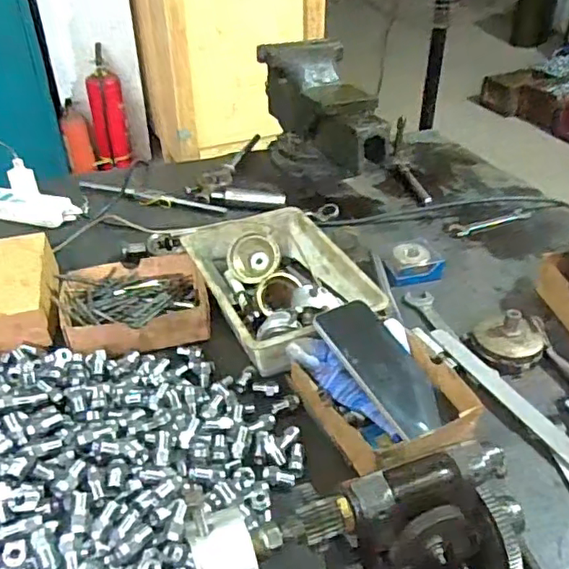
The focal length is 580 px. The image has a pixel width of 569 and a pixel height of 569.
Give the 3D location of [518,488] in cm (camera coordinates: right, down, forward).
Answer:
(21.6, 18.8, 53.4)

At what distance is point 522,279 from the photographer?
2.713 feet

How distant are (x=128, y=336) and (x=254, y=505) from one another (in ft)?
0.896

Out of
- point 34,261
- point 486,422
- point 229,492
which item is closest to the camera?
point 229,492

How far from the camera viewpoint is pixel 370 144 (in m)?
0.934

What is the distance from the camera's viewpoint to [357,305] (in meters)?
0.614

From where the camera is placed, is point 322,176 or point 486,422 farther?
point 322,176

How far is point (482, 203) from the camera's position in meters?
0.972

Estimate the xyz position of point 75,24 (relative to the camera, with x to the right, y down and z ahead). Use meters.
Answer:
(-0.781, -0.972, 2.167)

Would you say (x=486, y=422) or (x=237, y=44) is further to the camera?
(x=237, y=44)

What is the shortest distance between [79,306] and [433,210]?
1.883 ft

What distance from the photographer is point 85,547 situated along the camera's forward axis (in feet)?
1.456

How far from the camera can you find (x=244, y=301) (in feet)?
2.406

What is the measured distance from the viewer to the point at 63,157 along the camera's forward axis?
2306mm

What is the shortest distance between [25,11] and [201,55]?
64.1cm

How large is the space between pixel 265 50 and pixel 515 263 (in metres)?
0.590

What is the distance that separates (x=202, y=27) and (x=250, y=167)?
44.21 inches

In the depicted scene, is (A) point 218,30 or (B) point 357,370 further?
(A) point 218,30

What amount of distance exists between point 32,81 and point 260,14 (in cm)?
88.4

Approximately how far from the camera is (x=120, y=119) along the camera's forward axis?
2264 mm

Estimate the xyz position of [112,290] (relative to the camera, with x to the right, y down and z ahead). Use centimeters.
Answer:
(-21.6, 0.8, 72.8)

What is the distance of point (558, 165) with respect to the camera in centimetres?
245.2

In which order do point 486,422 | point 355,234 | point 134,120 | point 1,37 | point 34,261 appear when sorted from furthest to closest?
point 134,120, point 1,37, point 355,234, point 34,261, point 486,422
